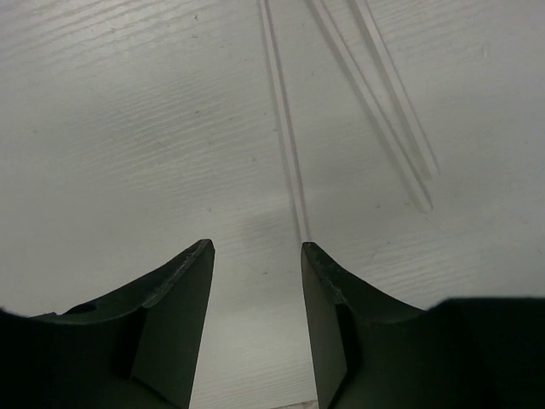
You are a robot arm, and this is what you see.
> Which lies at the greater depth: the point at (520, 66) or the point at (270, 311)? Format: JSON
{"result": "point at (270, 311)"}
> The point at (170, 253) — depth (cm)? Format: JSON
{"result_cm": 20.5}
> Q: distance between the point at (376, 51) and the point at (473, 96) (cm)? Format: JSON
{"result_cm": 5.7}
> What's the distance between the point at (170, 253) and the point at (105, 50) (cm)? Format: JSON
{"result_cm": 11.5}
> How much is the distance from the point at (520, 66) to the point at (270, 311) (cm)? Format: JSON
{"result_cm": 19.7}
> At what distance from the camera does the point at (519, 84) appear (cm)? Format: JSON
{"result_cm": 17.0}
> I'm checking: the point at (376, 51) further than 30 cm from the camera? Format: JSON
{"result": false}
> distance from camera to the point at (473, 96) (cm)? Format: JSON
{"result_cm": 17.2}
